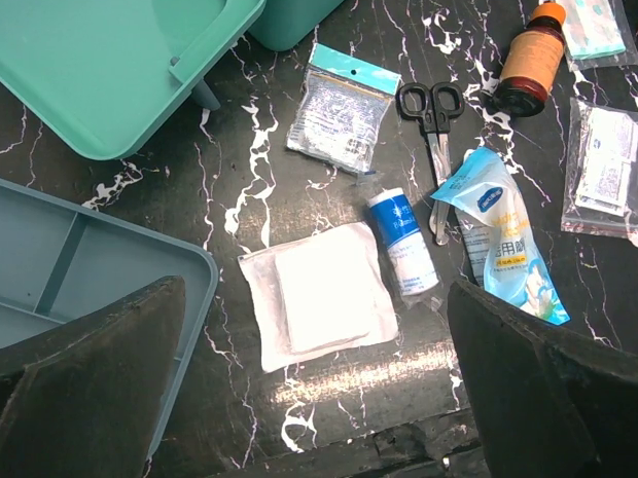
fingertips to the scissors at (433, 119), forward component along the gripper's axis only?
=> 248 millimeters.
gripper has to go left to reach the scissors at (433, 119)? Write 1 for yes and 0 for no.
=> 0
